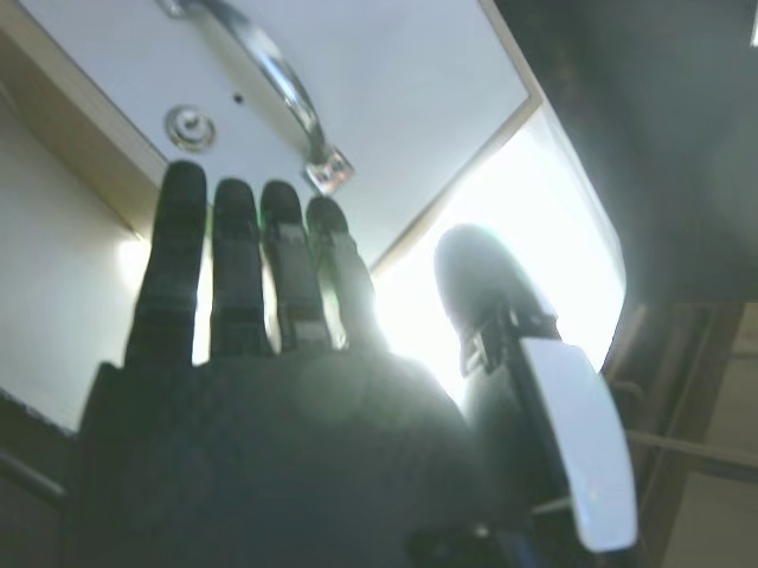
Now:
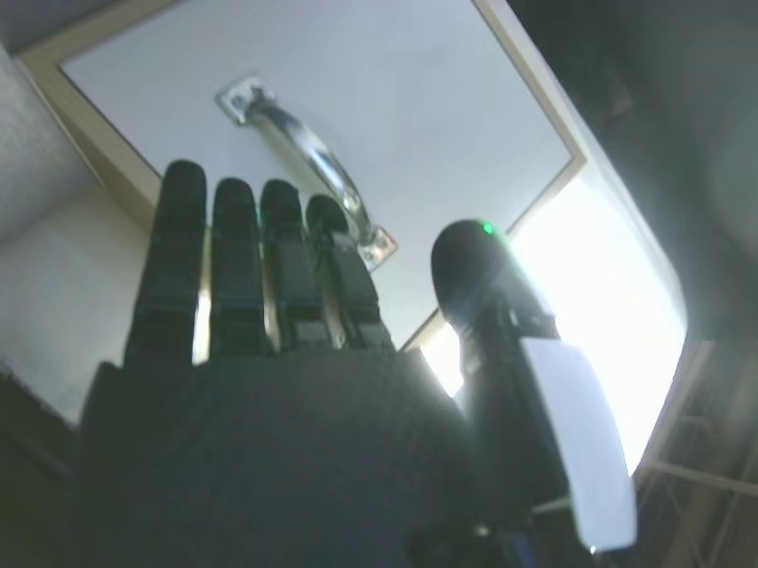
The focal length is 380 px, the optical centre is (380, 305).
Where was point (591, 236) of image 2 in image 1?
[541, 196]
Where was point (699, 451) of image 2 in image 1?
[631, 412]
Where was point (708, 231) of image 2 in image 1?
[647, 197]
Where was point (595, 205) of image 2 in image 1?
[545, 166]
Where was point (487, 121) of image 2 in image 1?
[446, 49]
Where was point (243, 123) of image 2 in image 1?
[176, 14]
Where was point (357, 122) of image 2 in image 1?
[309, 32]
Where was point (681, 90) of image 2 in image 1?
[627, 57]
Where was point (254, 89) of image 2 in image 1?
out of view
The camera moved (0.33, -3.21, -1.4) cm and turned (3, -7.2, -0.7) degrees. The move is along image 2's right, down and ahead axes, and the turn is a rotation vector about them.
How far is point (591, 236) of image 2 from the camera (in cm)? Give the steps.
Same point in image 1: (541, 196)
Lens distortion: small
Without the rotation = (541, 196) rotated by (-3, 7.2, 0.7) degrees = (599, 213)
Parallax in y = 213 - 236 = -23 px
Pixels from centre = 213 - 305 = -92 px
Depth = (focal length * move down - pixels from centre * move ahead) / parallax = (380 * (-3.21) - (-92) * (-1.4)) / (-23) = (-1219.8 - 128.8) / (-23) = -1348.6 / (-23) = 58.6 cm
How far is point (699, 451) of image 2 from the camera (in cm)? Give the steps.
Same point in image 1: (631, 412)
Lens distortion: too large to triangulate
Depth by eye: about 217.3 cm
